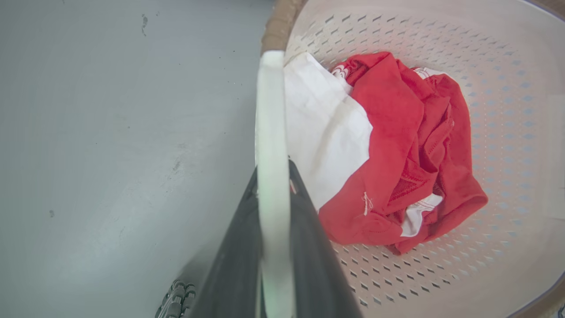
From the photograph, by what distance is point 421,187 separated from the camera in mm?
234

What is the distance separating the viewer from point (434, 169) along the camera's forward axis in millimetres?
236

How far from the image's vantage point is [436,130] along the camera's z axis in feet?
0.77

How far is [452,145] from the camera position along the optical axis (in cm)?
25.2

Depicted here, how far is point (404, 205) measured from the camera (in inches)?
9.31

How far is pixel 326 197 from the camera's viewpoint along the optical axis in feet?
0.68

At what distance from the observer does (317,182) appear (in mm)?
207

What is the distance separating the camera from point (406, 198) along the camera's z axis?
234mm

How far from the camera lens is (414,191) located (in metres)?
0.23
